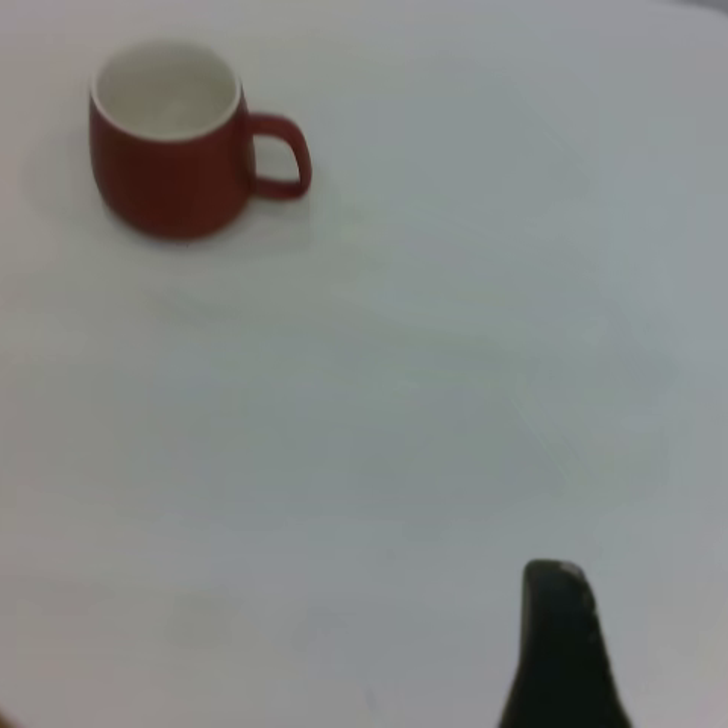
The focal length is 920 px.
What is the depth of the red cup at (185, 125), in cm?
52.6
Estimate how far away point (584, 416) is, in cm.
52.9
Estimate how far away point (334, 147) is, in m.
0.607
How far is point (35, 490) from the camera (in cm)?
47.1
